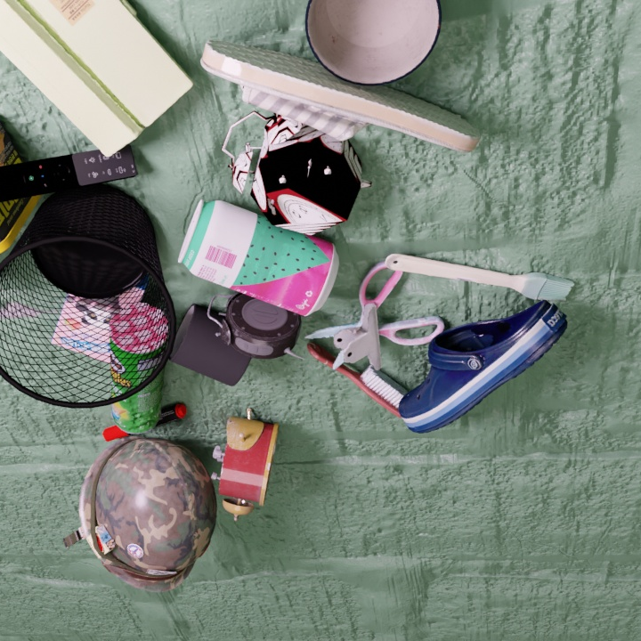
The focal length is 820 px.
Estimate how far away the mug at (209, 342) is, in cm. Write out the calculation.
Opposite edges: (179, 329), (250, 359)
Physical size: about 10.0 cm
Apparent size = sqrt((250 - 179)^2 + (359 - 329)^2) = 77 px
Distance = focal length * physical size / apparent size = 820 * 10.0 / 77 = 106.5 cm
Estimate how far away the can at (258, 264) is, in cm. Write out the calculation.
Opposite edges: (186, 230), (334, 283)
Physical size: about 17.5 cm
Apparent size = sqrt((334 - 186)^2 + (283 - 230)^2) = 157 px
Distance = focal length * physical size / apparent size = 820 * 17.5 / 157 = 91.4 cm
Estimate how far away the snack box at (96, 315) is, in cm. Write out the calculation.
Opposite edges: (136, 285), (107, 362)
Physical size: about 10.5 cm
Apparent size = sqrt((136 - 107)^2 + (362 - 285)^2) = 82 px
Distance = focal length * physical size / apparent size = 820 * 10.5 / 82 = 105.0 cm
